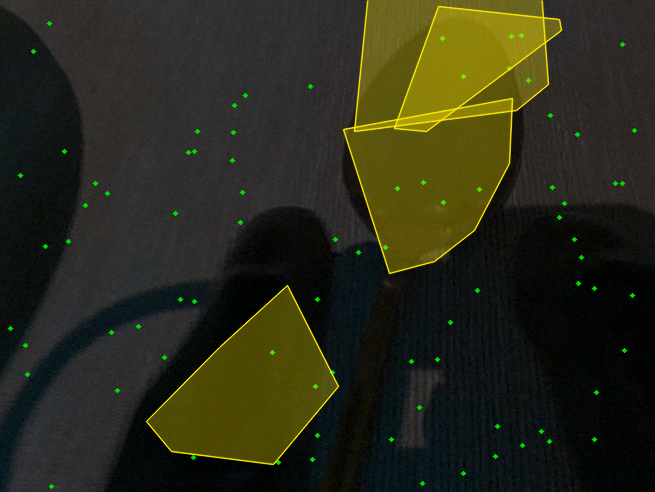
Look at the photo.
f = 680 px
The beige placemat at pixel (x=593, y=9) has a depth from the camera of 0.175 meters.
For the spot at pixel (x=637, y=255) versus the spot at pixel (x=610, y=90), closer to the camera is the spot at pixel (x=637, y=255).
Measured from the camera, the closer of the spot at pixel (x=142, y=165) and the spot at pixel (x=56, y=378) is the spot at pixel (x=56, y=378).
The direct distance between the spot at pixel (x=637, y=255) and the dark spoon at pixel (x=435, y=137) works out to 0.060 meters.
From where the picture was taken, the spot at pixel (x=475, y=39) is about 0.157 meters away.
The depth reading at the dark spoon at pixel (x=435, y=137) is 0.139 meters.
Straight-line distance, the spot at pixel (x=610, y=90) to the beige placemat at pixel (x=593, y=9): 0.032 meters.
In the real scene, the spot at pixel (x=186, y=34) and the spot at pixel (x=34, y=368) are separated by 0.100 meters, point to point.
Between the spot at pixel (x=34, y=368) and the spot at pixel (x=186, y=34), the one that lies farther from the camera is the spot at pixel (x=186, y=34).
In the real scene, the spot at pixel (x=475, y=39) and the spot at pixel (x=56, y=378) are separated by 0.115 meters, point to point.
